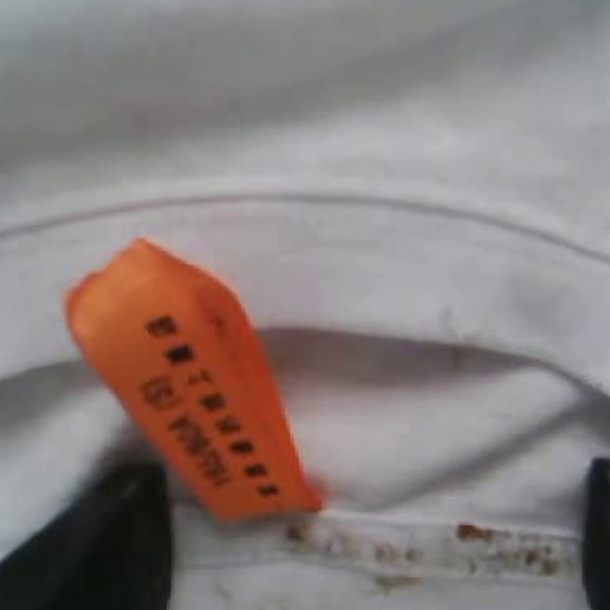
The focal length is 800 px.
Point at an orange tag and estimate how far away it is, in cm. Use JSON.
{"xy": [193, 385], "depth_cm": 9.6}
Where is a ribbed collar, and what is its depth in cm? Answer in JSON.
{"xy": [501, 278], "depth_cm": 10.1}
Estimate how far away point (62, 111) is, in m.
0.090
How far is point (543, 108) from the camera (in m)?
0.099
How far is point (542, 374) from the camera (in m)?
0.108
